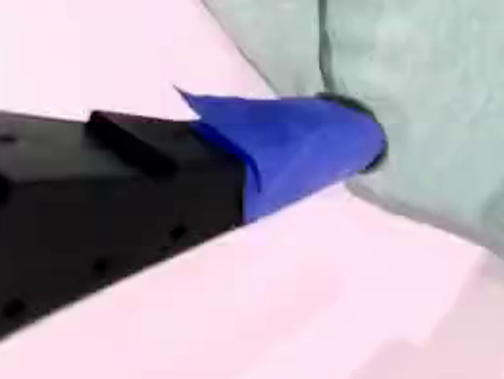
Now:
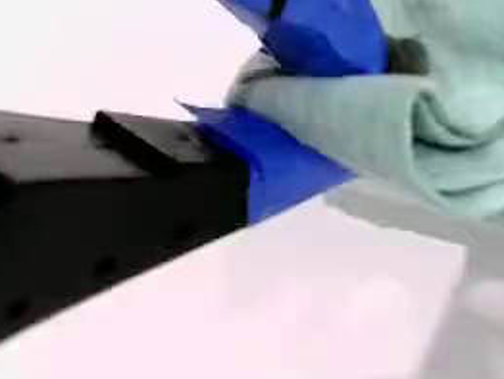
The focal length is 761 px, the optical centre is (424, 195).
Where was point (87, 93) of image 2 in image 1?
out of view
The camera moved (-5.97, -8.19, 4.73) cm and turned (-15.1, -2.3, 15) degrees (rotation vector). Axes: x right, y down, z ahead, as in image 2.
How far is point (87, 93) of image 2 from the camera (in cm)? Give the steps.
Match in image 1: out of view, so can't triangulate
Depth by eye ≈ 23.0 cm
